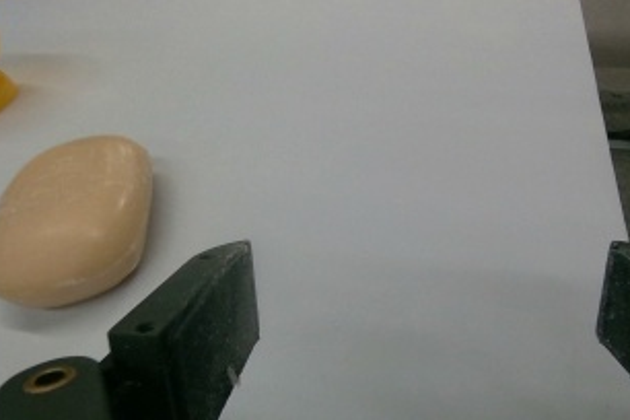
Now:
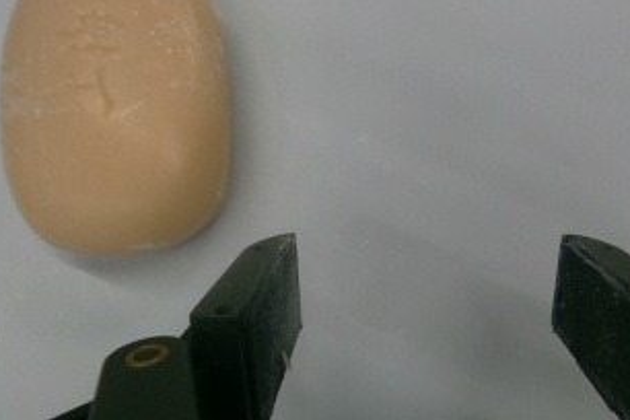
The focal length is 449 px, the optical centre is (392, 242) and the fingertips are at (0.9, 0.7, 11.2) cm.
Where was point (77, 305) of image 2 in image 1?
[7, 355]
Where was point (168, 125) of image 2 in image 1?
[99, 203]
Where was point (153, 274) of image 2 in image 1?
[77, 321]
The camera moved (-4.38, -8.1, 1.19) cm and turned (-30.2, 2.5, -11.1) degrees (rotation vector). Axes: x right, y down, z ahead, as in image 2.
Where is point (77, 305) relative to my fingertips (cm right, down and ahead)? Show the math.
Same point in image 1: (7, 355)
Lens distortion: small
Without the rotation = (7, 355) rotated by (30.2, -2.5, 11.1) degrees = (-43, 26)
Disparity in y = 26 − 305 = -279 px
Pixels from centre = 26 − 242 = -216 px
Depth = (focal length × move down − pixels from centre × move ahead) ÷ disparity = (449 × (-8.1) − (-216) × 1.19) ÷ (-279) = (-3636.9 − (-257.04)) ÷ (-279) = -3379.86 ÷ (-279) = 12.1 cm
Right of the camera = (x − centre x) × depth ÷ focal length = (77 − 392) × 12.1 ÷ 449 = -8.5 cm
Down from the camera = (y − centre y) × depth ÷ focal length = (305 − 242) × 12.1 ÷ 449 = 1.7 cm
From the fingertips = (right, down, depth) − fingertips = (-8.5, 1.7, 12.1) − (0.9, 0.7, 11.2) = (-9.4, 1.0, 0.9) cm
Between the fingers? no
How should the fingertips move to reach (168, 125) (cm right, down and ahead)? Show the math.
Same point in image 1: (99, 203)
Lens distortion: small
Without the rotation = (99, 203) rotated by (30.2, -2.5, 11.1) degrees = (29, -165)
Disparity in y = -165 − 125 = -290 px
Pixels from centre = -165 − 242 = -407 px
Depth = (focal length × move down − pixels from centre × move ahead) ÷ disparity = (449 × (-8.1) − (-407) × 1.19) ÷ (-290) = (-3636.9 − (-484.33)) ÷ (-290) = -3152.57 ÷ (-290) = 10.9 cm
Right of the camera = (x − centre x) × depth ÷ focal length = (168 − 392) × 10.9 ÷ 449 = -5.4 cm
Down from the camera = (y − centre y) × depth ÷ focal length = (125 − 242) × 10.9 ÷ 449 = -2.8 cm
From the fingertips = (right, down, depth) − fingertips = (-5.4, -2.8, 10.9) − (0.9, 0.7, 11.2) = (-6.3, -3.5, -0.3) cm
Between the fingers? no
